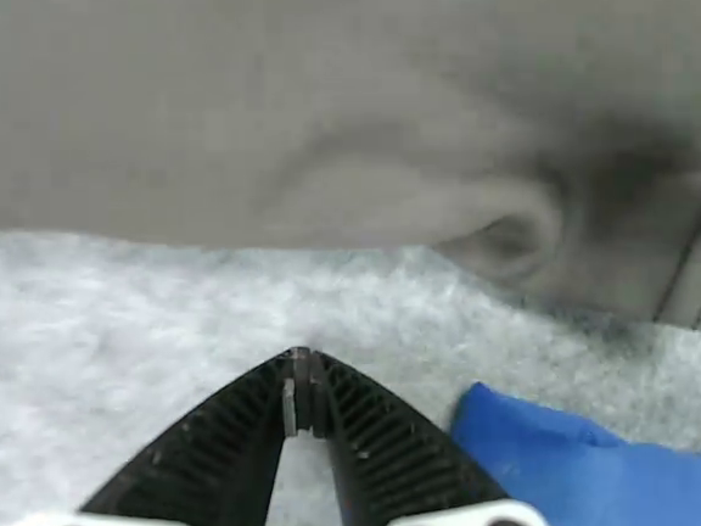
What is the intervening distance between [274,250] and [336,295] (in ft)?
0.056

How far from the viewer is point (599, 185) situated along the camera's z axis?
0.413 feet

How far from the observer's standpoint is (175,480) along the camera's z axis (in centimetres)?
8.5

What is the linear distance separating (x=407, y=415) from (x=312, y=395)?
2.1cm

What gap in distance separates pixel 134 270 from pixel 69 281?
14mm

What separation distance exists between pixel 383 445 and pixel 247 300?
46 millimetres

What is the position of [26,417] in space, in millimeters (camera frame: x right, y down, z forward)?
(-72, 34, 121)

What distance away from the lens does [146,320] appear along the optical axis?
0.120m

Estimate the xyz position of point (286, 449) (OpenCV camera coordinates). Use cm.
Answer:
(-1.5, 4.4, 13.0)

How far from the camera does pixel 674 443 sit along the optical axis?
0.467 feet

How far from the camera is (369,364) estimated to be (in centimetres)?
12.9

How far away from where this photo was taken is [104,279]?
11.8 centimetres

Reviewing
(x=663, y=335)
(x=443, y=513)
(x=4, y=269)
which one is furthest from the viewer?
(x=663, y=335)

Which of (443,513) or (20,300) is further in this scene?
(20,300)

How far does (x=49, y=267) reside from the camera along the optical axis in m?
0.116

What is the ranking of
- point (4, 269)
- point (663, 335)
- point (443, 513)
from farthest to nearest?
point (663, 335), point (4, 269), point (443, 513)

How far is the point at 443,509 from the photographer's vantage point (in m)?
0.079

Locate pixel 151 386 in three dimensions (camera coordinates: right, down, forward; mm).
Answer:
(-45, 28, 123)

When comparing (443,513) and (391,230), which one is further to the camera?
(391,230)

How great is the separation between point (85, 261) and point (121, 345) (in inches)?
0.78

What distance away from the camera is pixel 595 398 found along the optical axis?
0.137m

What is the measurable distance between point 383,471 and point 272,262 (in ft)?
0.172
